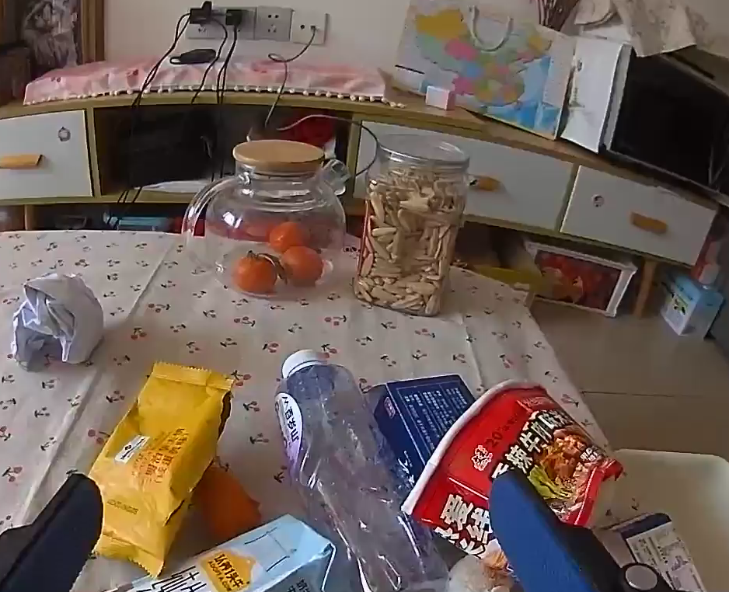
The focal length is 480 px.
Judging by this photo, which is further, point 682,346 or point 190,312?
point 682,346

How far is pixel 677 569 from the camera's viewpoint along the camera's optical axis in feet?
0.756

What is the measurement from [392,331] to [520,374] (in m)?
0.122

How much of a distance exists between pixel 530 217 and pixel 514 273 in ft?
0.448

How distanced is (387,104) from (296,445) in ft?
2.624

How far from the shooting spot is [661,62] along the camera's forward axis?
79.2cm

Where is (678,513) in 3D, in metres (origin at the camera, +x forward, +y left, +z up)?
(0.442, -0.390, -0.241)

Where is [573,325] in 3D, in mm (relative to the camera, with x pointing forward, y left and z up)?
(1121, -528, -63)

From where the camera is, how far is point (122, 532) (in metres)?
0.192

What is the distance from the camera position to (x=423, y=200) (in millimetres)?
405

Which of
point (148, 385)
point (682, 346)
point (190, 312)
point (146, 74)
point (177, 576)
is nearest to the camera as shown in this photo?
point (177, 576)

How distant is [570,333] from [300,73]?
33.08 inches

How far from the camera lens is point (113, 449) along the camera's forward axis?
9.17 inches

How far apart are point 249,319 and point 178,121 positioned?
2.338 feet

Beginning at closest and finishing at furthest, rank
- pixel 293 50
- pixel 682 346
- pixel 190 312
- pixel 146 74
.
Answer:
pixel 190 312, pixel 146 74, pixel 293 50, pixel 682 346

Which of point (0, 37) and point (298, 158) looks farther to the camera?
point (0, 37)

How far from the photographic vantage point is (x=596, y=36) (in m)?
0.918

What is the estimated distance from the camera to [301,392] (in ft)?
0.925

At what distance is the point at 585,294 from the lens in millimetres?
1183

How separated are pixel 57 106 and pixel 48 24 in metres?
0.378

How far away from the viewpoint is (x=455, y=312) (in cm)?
46.5

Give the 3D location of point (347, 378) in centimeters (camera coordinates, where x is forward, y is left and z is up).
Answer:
(29.8, 1.1, -5.2)

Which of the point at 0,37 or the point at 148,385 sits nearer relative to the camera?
the point at 148,385
